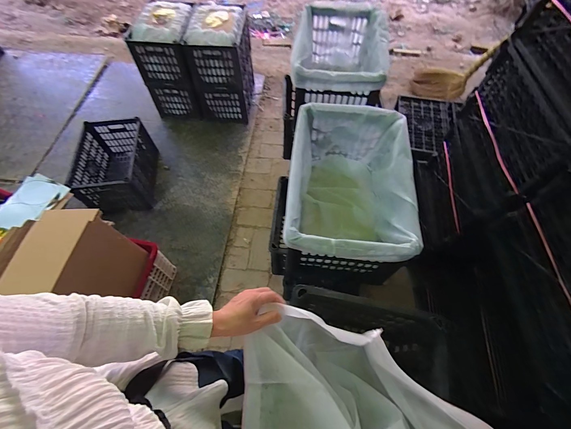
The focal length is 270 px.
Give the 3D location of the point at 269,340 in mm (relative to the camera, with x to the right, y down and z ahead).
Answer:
(-28, 227, 490)

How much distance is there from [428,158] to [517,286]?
742 mm

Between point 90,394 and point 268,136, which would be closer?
point 90,394

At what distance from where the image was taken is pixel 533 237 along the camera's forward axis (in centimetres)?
69.6

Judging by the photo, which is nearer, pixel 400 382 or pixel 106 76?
pixel 400 382

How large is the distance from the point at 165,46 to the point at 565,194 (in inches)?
67.65

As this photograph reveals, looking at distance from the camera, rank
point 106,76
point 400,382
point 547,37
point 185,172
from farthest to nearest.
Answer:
point 106,76 > point 185,172 > point 547,37 > point 400,382

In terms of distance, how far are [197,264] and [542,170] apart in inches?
51.63

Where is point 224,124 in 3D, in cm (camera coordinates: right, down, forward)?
(-40.5, -59.8, 180.3)

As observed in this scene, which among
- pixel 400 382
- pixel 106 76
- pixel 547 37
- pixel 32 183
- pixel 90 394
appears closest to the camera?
pixel 90 394

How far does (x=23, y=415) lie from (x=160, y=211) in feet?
4.731

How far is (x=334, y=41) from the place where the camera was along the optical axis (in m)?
1.192

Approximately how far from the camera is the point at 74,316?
331mm

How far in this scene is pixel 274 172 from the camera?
5.326ft

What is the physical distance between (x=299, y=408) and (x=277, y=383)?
52mm

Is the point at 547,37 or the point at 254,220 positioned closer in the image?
the point at 547,37

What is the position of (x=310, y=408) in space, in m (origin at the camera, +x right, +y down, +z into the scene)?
(0.041, 0.322, 0.452)

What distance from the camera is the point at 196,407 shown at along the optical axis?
0.417 meters

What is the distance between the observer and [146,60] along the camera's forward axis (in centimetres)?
151.5

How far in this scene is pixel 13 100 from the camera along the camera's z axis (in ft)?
6.509

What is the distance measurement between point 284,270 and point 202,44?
121.3cm

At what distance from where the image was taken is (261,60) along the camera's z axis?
2224 mm

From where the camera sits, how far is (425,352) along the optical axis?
22.37 inches
